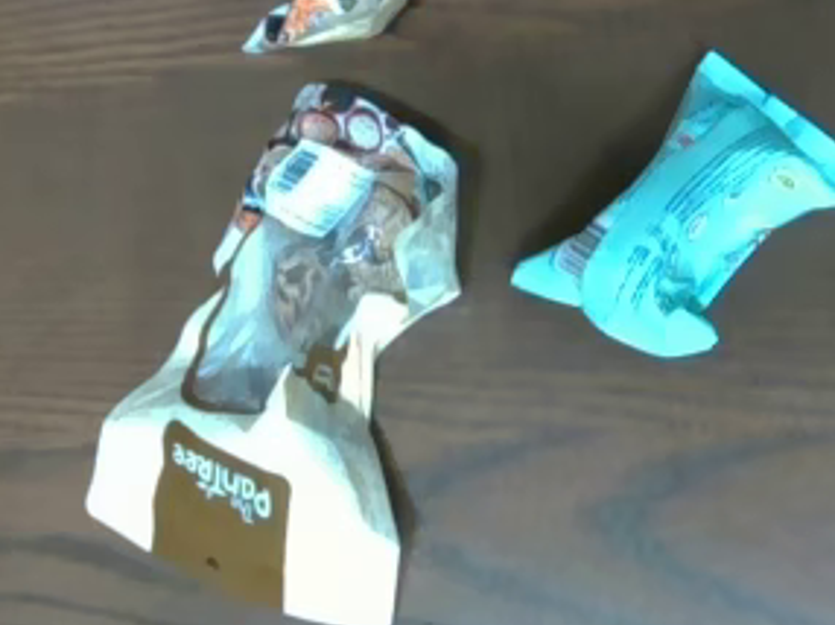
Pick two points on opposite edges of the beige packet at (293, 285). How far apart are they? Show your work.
True size ≈ 22.2 cm
Endpoints: (233, 593), (333, 86)
Size in the image = √((333 - 233)² + (593 - 86)²) = 517 px
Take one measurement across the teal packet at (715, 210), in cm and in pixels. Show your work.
True size ≈ 11.4 cm
Endpoints: (607, 332), (800, 117)
Size in the image = √((800 - 607)² + (332 - 117)²) = 289 px
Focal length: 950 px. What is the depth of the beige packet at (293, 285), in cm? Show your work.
Depth = focal length × true size / size in the image = 950 × 22.2 / 517 = 40.8 cm
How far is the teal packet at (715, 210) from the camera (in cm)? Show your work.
Depth = focal length × true size / size in the image = 950 × 11.4 / 289 = 37.5 cm
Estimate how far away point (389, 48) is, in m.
0.46
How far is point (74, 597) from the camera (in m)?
0.43
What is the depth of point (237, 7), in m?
0.50
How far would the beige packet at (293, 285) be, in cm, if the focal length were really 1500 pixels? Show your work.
Depth = focal length × true size / size in the image = 1500 × 22.2 / 517 = 64.4 cm
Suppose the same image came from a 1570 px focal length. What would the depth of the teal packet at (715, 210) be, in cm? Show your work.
Depth = focal length × true size / size in the image = 1570 × 11.4 / 289 = 61.9 cm
